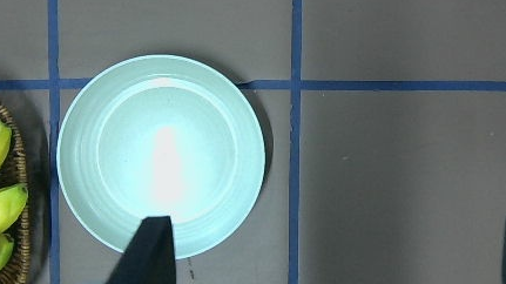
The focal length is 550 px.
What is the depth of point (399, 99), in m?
0.543
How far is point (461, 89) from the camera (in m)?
0.543
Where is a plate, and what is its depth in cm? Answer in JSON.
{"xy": [162, 136], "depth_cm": 53.5}
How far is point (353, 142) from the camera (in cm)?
54.4
